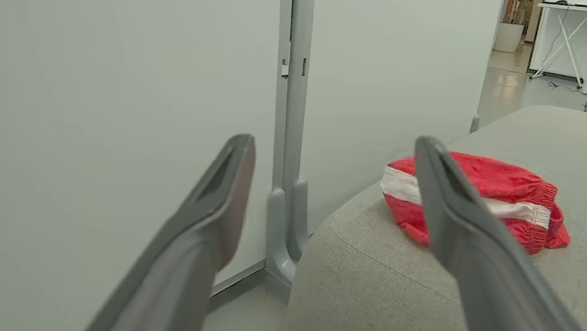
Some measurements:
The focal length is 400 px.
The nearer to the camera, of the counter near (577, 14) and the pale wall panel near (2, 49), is the pale wall panel.
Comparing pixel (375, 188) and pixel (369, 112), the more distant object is pixel (369, 112).
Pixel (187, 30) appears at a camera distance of 57 cm.
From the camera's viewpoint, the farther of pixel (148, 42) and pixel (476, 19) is pixel (476, 19).
